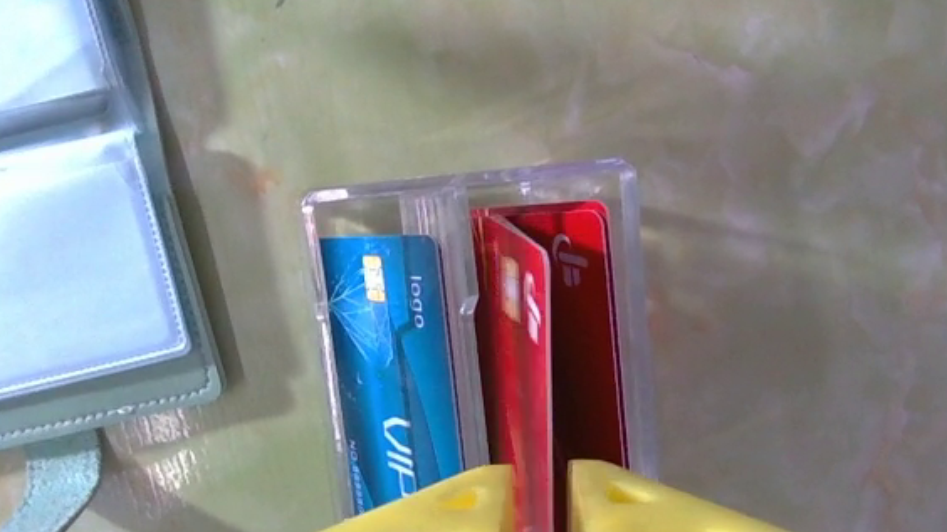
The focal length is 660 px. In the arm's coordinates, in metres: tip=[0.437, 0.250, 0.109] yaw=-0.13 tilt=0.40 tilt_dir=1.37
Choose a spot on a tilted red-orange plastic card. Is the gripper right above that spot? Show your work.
Tilted red-orange plastic card: pixel (517, 321)
Spot straight below the gripper: (536, 424)
Gap right in the image ≈ -0.003 m
Gap up in the image ≈ 0.019 m
Image right, in the arm's axes = (cos(yaw), sin(yaw)) = (cos(-0.13), sin(-0.13)) = (0.992, -0.130)
Image up, in the arm's axes = (-sin(yaw), cos(yaw)) = (0.130, 0.992)
Move = gap right * image right + gap up * image up = -0.003 * (0.992, -0.130) + 0.019 * (0.130, 0.992) = (-0.001, 0.019) m
Target = tip + move = (0.437, 0.250) + (-0.001, 0.019) = (0.436, 0.269) m
Length of the move = sqrt((-0.001)^2 + 0.019^2) = 0.019 m
Lined up (within 0.02 m)? 0.019 < 0.02, so yes
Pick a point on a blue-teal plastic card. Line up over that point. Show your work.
Blue-teal plastic card: pixel (388, 356)
Spot straight below the gripper: (536, 424)
Gap right in the image ≈ -0.033 m
Gap up in the image ≈ 0.008 m
Image right, in the arm's axes = (cos(yaw), sin(yaw)) = (cos(-0.13), sin(-0.13)) = (0.992, -0.130)
Image up, in the arm's axes = (-sin(yaw), cos(yaw)) = (0.130, 0.992)
Move = gap right * image right + gap up * image up = -0.033 * (0.992, -0.130) + 0.008 * (0.130, 0.992) = (-0.032, 0.012) m
Target = tip + move = (0.437, 0.250) + (-0.032, 0.012) = (0.405, 0.262) m
Length of the move = sqrt((-0.032)^2 + 0.012^2) = 0.034 m
Lined up before moving (within 0.02 m)? 0.034 >= 0.02, so no
